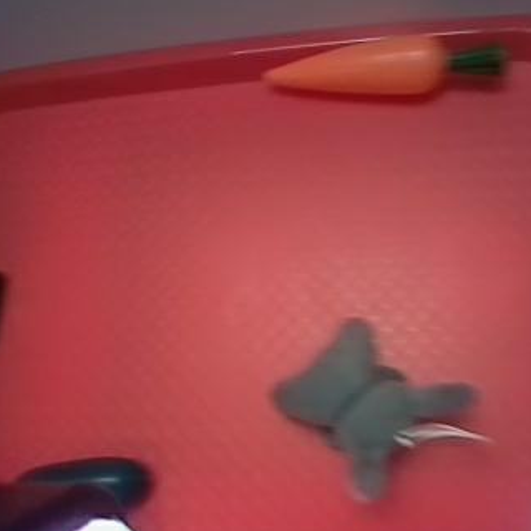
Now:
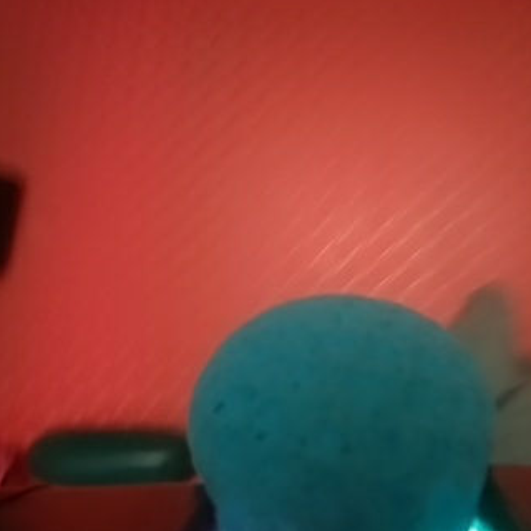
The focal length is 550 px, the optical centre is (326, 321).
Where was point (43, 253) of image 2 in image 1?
[22, 329]
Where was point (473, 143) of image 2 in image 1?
[336, 218]
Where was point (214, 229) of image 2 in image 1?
[149, 299]
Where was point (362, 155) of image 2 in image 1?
[255, 235]
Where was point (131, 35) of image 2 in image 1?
[85, 165]
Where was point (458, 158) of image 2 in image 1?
[326, 230]
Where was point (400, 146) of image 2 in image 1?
[283, 226]
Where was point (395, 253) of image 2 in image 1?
[285, 303]
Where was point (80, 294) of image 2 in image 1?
[49, 358]
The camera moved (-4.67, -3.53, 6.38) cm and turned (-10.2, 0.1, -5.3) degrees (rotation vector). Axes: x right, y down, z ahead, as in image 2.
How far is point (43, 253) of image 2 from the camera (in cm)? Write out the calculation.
Same point in image 1: (22, 329)
Lens distortion: too large to triangulate
Estimated depth ≈ 23.3 cm
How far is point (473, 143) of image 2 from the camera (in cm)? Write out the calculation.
Same point in image 1: (336, 218)
Lens distortion: small
Corrected for the turn = (336, 218) rotated by (10.2, -0.1, 5.3) degrees = (350, 114)
Parallax in x = 350 - 473 = -123 px
Pixels from centre = 350 - 326 = 24 px
Depth = (focal length * move right - pixels from centre * move ahead) / parallax = (550 * (-4.67) - 24 * 6.38) / (-123) = (-2568.5 - 153.12) / (-123) = -2721.62 / (-123) = 22.1 cm
